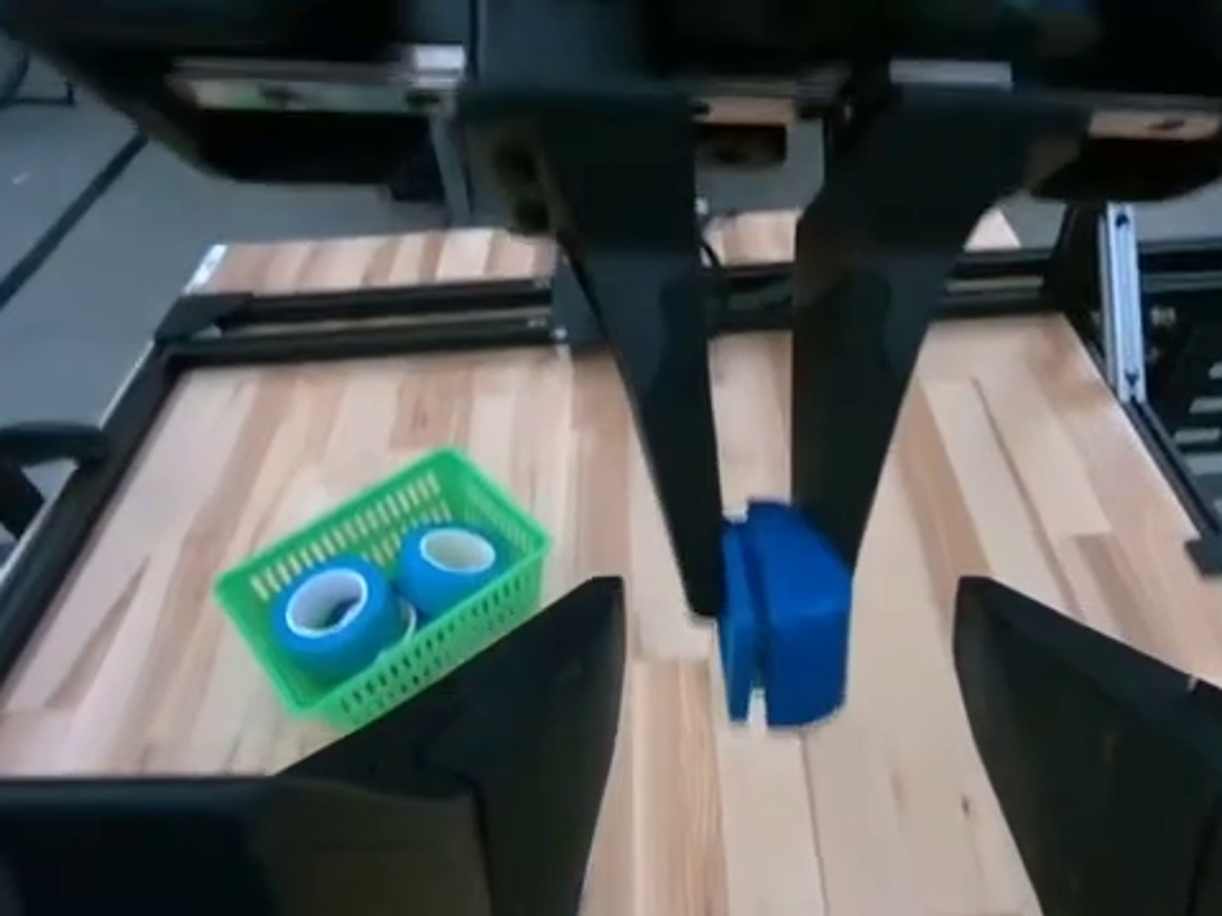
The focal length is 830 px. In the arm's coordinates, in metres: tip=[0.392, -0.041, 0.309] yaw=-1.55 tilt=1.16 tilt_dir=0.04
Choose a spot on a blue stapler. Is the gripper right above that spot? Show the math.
Blue stapler: pixel (781, 613)
Spot straight below the gripper: (795, 611)
Offset right in the picture ≈ -0.002 m
Offset up in the picture ≈ -0.005 m
Picture right, in the arm's axes = (cos(yaw), sin(yaw)) = (cos(-1.55), sin(-1.55)) = (0.021, -1.000)
Picture up, in the arm's axes = (-sin(yaw), cos(yaw)) = (1.000, 0.021)
Move = offset right × picture right + offset up × picture up = -0.002 × (0.021, -1.000) + (-0.005) × (1.000, 0.021) = (-0.005, 0.002) m
Target = tip + move = (0.392, -0.041) + (-0.005, 0.002) = (0.387, -0.039) m
Distance to move = √((-0.005)² + 0.002²) = 0.005 m
Lined up (within 0.02 m)? 0.005 < 0.02, so yes
